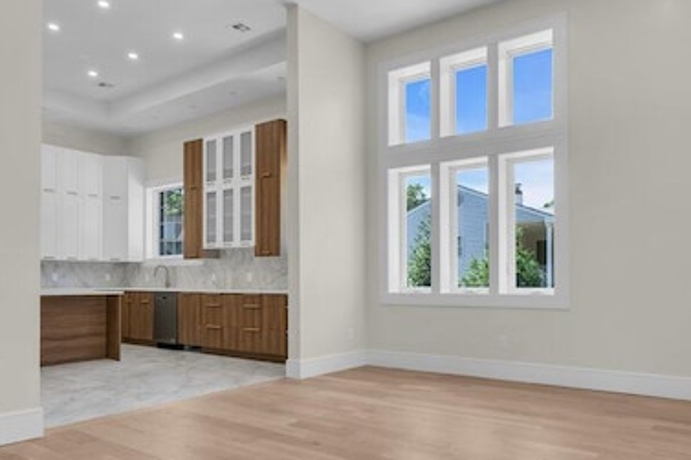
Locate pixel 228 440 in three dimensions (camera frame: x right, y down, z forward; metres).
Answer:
(-0.68, 1.24, 3.12)

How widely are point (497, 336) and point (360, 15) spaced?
11.1ft

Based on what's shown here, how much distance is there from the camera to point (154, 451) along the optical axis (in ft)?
9.57

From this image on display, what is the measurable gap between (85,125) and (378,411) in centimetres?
722

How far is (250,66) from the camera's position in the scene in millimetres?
6583

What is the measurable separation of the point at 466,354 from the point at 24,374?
12.0 feet

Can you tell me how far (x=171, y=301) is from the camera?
297 inches

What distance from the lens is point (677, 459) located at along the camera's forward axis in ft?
8.88

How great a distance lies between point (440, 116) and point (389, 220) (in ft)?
3.85

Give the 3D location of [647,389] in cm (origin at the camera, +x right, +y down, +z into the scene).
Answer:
(238, 126, 416)

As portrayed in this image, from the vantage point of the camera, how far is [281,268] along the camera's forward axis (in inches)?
289

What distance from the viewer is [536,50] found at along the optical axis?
521cm

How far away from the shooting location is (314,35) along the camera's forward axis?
558 centimetres

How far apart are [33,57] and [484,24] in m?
3.83

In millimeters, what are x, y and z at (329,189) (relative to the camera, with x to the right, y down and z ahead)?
(-160, -389, 5566)

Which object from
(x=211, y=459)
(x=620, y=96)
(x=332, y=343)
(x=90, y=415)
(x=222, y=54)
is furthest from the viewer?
(x=222, y=54)

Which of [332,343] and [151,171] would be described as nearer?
[332,343]

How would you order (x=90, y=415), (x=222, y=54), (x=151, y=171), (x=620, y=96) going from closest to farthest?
(x=90, y=415) → (x=620, y=96) → (x=222, y=54) → (x=151, y=171)

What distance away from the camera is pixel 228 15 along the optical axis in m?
5.68

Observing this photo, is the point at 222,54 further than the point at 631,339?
Yes

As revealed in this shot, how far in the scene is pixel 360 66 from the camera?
20.1ft

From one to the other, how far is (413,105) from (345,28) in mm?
1055

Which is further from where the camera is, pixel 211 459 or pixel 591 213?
pixel 591 213
